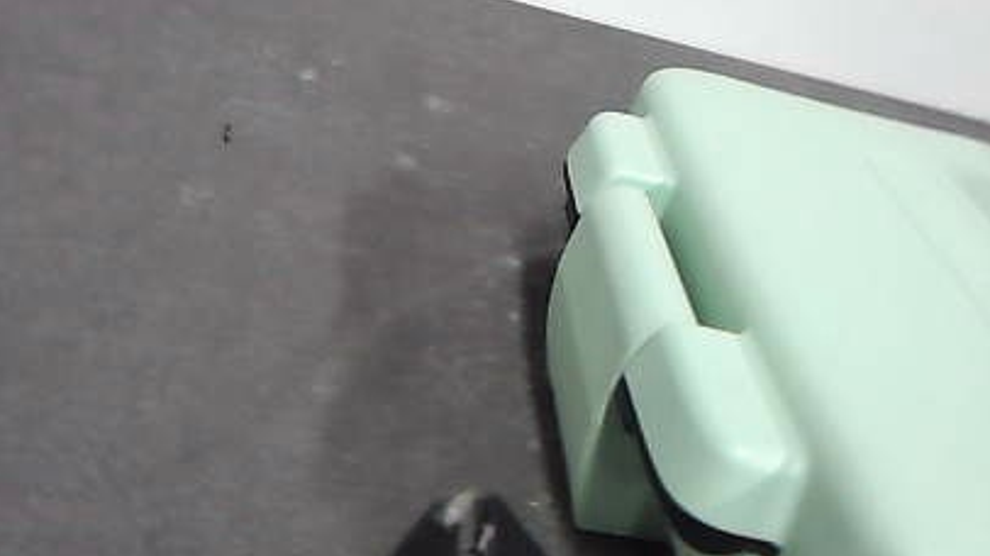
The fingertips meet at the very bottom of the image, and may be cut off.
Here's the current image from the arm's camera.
| the lid @ (981, 420) offset from gripper (L/R) | Right 11.3 cm |
| the lid @ (981, 420) distance along gripper axis | 11.4 cm |
